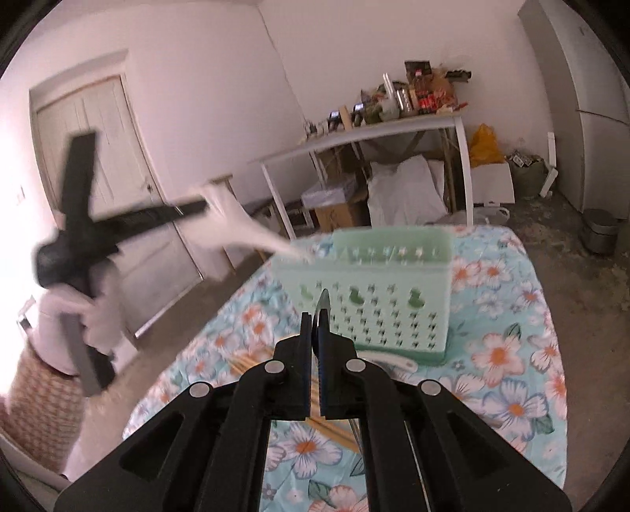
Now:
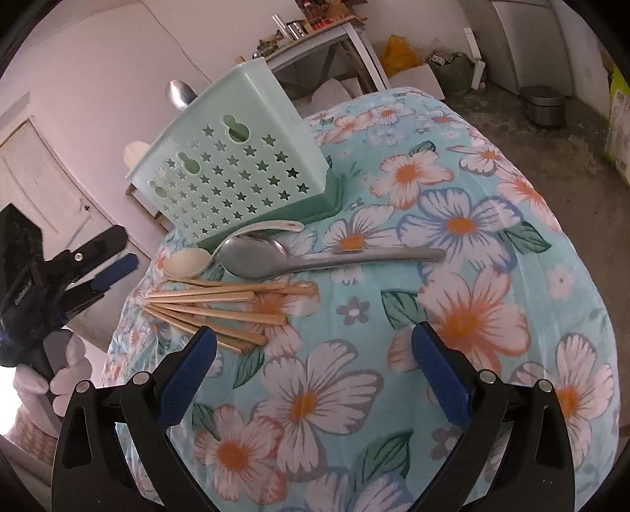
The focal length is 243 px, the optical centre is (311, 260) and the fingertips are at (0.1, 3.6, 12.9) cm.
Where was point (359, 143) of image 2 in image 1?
[469, 302]
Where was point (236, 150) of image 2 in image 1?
[405, 310]
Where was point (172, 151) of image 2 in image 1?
[345, 282]
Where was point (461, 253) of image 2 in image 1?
[510, 426]
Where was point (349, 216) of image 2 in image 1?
[454, 375]
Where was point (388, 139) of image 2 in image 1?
[491, 310]
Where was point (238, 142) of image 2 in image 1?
[410, 307]
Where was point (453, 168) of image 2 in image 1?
[526, 361]
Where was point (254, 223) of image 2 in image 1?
[382, 353]
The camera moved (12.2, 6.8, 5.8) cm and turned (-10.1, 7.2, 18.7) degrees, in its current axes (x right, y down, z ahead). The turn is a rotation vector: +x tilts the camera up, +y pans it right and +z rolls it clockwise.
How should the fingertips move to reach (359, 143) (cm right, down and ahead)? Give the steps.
Match in image 1: (469, 302)
Lens distortion: too large to triangulate
Estimated depth ~ 23.7 cm
Right of the camera ~ 5.1 cm
Down from the camera ~ -12.7 cm
Offset = (right, down, depth) - fingertips = (5.1, -12.7, 23.7) - (0.1, 3.6, 12.9) = (5.0, -16.3, 10.8) cm
Is that point where the fingertips would close? no
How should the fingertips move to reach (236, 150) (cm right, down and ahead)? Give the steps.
Match in image 1: (405, 310)
Lens distortion: too large to triangulate
Estimated depth ~ 16.8 cm
Right of the camera ~ -5.8 cm
Down from the camera ~ -8.5 cm
Offset = (right, down, depth) - fingertips = (-5.8, -8.5, 16.8) - (0.1, 3.6, 12.9) = (-5.9, -12.1, 3.9) cm
Is that point where the fingertips would close? no
